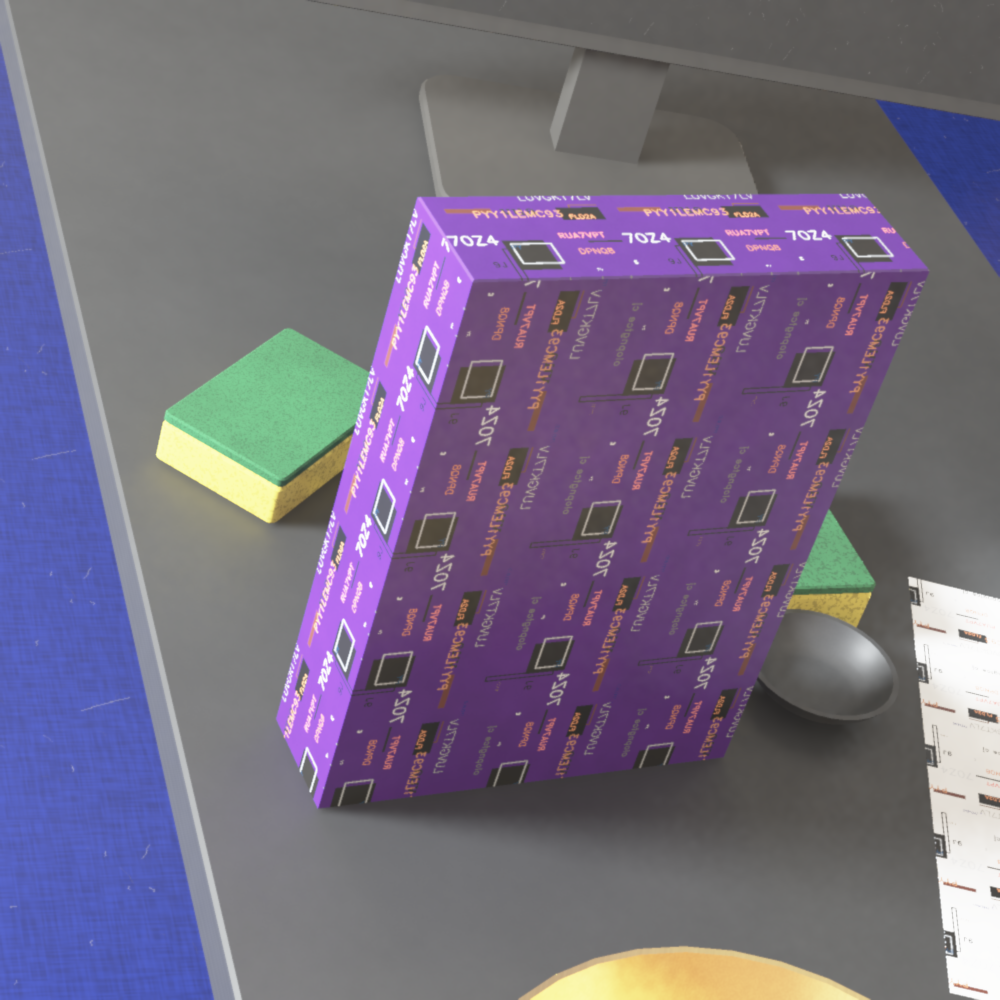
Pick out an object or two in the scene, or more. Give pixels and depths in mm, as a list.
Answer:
- box (586, 482): 1030 mm
- bowl (827, 670): 1261 mm

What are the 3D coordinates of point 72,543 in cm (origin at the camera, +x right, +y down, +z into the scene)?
(-36.5, 3.7, 213.8)

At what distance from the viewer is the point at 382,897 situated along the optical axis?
3.508 feet

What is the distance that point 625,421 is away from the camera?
39.96 inches

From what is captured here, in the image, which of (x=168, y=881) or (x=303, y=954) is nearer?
(x=303, y=954)

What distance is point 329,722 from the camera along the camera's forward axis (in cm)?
108.2

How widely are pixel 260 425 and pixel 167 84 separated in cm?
38.4

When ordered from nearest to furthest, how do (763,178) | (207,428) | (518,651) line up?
1. (518,651)
2. (207,428)
3. (763,178)

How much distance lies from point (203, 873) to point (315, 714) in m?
0.086

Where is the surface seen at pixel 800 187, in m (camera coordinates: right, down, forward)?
(0.199, -0.207, 1.663)

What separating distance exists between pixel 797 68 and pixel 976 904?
614 millimetres

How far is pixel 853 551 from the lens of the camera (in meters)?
1.297

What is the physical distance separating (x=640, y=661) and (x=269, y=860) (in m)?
0.188

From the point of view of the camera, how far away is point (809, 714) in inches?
47.64

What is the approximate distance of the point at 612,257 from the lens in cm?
97.1

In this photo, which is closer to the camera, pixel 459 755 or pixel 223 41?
pixel 459 755

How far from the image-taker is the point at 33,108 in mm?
1498

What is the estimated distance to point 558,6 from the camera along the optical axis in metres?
1.521
